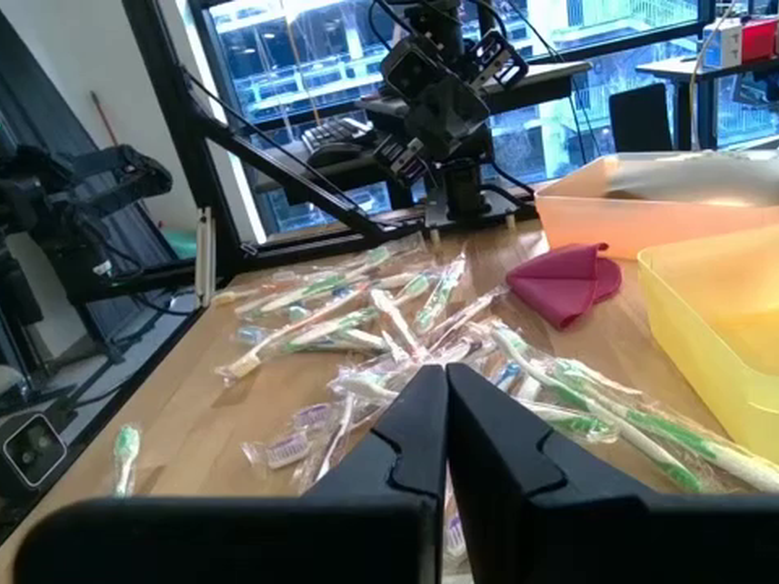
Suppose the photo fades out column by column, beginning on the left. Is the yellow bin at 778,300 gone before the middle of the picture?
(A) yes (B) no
B
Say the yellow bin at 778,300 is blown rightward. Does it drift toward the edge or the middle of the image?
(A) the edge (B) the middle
A
